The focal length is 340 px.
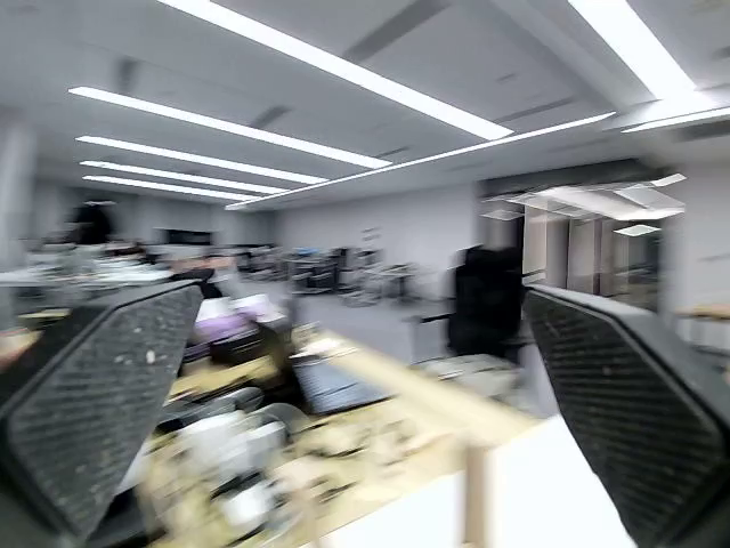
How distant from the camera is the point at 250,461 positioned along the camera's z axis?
561 mm

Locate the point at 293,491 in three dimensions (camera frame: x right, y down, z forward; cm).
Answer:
(-11.2, 33.8, 56.0)

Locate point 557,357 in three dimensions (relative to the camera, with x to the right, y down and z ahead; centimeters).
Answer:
(4.3, 1.6, 7.6)

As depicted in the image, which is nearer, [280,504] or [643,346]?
[643,346]

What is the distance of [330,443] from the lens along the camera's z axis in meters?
0.739

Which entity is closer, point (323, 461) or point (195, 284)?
point (195, 284)

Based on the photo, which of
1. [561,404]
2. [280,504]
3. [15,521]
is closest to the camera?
[15,521]

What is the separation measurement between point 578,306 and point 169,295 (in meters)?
0.086

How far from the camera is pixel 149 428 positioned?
65 millimetres

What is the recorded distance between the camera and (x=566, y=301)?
7.4cm

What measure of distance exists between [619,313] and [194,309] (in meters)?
0.090

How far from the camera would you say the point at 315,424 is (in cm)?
81.2

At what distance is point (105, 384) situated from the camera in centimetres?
5.7

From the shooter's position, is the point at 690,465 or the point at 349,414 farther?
the point at 349,414

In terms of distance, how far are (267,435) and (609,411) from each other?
63.5 centimetres

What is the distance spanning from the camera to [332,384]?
1.084 m

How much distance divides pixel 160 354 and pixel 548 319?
3.32 inches

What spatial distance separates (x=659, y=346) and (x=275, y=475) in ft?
2.050

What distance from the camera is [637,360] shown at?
55mm

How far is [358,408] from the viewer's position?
926mm

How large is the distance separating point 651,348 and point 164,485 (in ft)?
2.430

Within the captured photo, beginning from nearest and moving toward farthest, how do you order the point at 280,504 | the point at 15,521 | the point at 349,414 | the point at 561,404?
the point at 15,521 < the point at 561,404 < the point at 280,504 < the point at 349,414

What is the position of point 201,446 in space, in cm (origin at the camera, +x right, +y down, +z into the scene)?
(-26.5, 26.9, 56.7)
